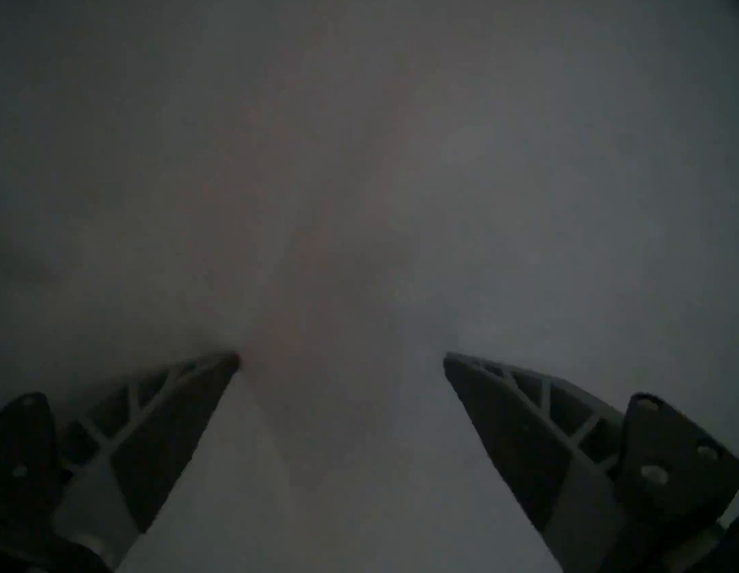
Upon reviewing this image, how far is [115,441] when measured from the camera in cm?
5.8

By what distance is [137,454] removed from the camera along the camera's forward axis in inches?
2.47

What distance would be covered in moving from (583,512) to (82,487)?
0.305ft

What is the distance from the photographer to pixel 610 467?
0.057 metres

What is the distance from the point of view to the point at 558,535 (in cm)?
6.2

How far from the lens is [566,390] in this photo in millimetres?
79

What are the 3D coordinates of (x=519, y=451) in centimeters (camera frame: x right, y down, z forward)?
(3.7, 4.0, 7.9)

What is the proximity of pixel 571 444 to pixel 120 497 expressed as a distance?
0.303ft

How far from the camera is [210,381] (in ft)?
0.321

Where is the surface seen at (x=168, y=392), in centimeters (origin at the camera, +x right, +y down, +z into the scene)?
(-5.0, 2.7, 7.7)

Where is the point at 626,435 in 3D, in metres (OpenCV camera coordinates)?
(0.049, 0.029, 0.057)

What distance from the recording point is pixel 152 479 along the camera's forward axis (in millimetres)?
67

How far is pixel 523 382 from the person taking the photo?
9.0 centimetres

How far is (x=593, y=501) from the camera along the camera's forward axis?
5.5 cm
